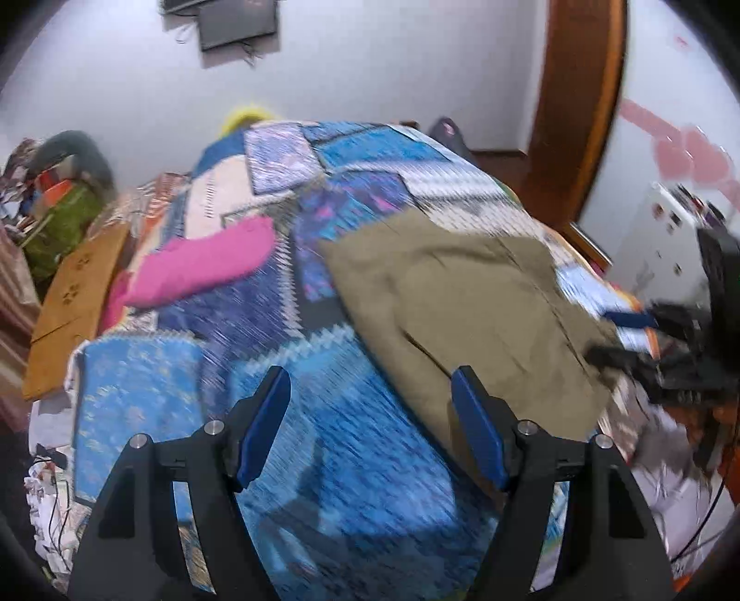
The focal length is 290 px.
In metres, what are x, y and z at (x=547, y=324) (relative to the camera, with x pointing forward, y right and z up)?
(0.172, 0.124, -0.019)

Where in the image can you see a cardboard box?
[74, 305]

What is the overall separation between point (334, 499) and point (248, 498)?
0.210ft

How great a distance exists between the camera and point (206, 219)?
515 mm

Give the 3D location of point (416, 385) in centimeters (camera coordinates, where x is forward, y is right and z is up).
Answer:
(15.6, 2.6, -5.0)

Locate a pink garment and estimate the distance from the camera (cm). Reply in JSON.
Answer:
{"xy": [204, 268], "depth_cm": 36.3}

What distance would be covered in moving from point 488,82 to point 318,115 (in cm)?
125.5

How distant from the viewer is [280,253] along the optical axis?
353 millimetres

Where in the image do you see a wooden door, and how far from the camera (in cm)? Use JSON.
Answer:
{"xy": [574, 111], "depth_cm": 131.8}

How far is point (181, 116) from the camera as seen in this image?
102.5 centimetres

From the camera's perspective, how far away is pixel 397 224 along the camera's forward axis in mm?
349

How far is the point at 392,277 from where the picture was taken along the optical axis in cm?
21.5

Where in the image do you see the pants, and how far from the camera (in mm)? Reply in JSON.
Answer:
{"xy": [472, 301], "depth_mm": 187}

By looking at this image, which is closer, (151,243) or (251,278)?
(251,278)

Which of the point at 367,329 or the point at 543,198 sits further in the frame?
the point at 543,198

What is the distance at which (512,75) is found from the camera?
1462mm

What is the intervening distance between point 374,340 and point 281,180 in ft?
1.76

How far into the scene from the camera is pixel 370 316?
20.0cm

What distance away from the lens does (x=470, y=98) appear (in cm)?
156.3

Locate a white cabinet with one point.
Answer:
(666, 241)

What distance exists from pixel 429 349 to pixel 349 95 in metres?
1.68

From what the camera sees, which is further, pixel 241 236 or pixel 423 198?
pixel 423 198
